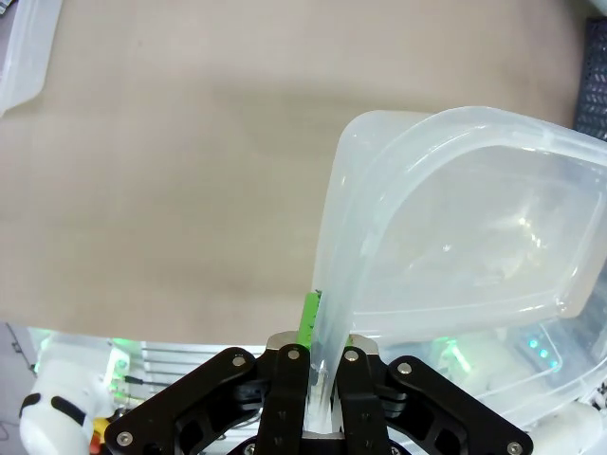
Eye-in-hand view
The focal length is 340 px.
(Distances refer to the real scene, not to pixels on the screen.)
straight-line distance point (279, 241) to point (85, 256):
21.9 centimeters
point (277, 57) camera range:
29.4 centimeters
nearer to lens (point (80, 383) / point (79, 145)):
point (79, 145)
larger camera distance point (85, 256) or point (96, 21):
point (85, 256)
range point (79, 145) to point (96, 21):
12.6 centimeters
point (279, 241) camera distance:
36.7 centimeters
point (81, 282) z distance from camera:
33.7 centimeters
